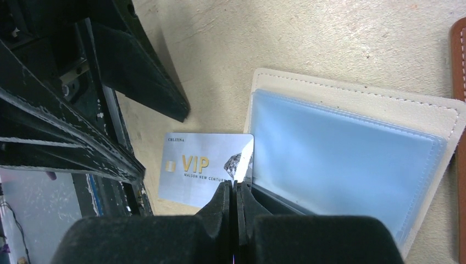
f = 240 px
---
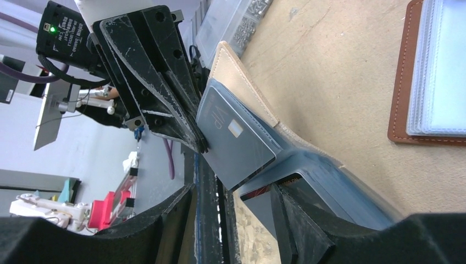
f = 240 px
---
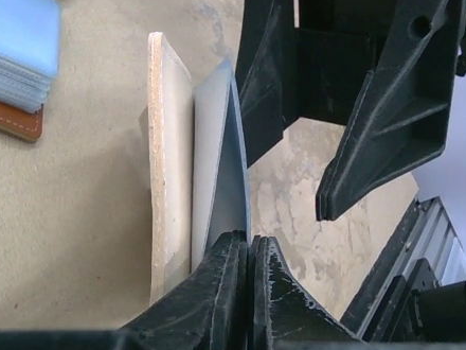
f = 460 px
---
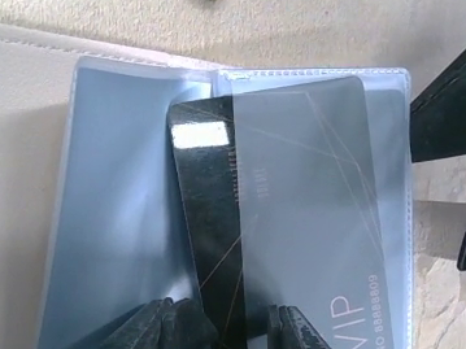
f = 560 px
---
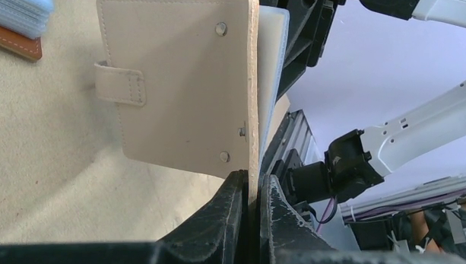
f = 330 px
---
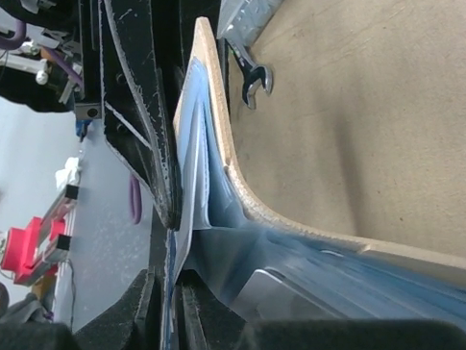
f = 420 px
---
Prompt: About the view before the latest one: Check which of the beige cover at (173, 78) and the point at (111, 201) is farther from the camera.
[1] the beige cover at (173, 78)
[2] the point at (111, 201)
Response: 2

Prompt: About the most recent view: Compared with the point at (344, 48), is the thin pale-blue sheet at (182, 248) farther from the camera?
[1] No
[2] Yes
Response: 1

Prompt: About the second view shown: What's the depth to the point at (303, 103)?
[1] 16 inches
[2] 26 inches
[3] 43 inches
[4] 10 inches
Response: 4

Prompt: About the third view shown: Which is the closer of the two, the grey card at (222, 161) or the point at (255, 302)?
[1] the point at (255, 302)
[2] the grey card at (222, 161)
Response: 1

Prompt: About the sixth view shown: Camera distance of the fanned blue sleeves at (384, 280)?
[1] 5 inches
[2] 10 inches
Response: 1

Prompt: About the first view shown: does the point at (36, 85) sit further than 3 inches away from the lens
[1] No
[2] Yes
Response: 2

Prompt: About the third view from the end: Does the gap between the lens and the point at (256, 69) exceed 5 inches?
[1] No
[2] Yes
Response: 2

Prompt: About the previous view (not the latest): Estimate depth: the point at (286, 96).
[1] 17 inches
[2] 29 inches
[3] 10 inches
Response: 2

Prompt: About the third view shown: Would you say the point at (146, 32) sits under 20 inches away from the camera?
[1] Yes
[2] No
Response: 1

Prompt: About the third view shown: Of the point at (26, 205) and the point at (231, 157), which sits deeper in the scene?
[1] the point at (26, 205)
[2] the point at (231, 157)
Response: 1

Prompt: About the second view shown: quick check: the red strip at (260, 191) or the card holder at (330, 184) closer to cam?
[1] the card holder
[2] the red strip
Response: 1

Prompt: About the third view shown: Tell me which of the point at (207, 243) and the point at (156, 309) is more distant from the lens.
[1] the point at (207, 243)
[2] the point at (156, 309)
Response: 1

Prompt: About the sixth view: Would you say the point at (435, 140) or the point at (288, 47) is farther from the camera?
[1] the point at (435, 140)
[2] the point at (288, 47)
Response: 2

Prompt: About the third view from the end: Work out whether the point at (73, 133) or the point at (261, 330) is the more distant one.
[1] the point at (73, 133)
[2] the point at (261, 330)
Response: 2

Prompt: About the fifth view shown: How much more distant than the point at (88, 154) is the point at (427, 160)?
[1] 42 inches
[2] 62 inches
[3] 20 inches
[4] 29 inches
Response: 3

